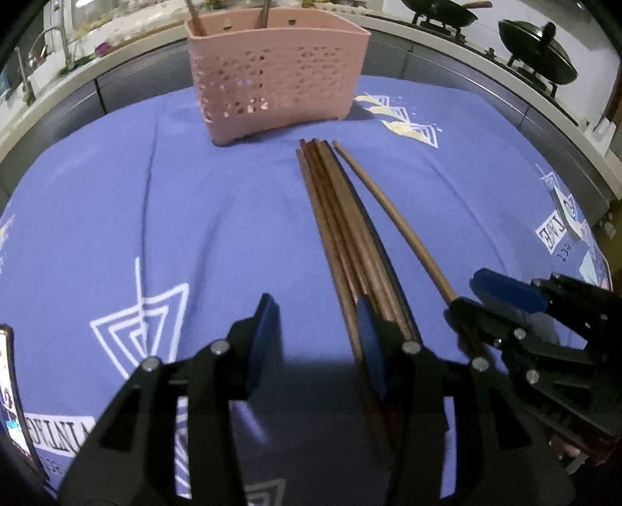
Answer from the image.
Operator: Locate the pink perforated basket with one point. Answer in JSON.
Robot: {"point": [271, 78]}
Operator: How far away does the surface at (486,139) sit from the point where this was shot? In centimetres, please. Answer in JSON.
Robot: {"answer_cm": 28.1}
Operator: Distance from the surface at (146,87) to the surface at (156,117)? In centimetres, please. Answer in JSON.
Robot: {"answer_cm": 38.2}
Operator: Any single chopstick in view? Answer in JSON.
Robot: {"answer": true}
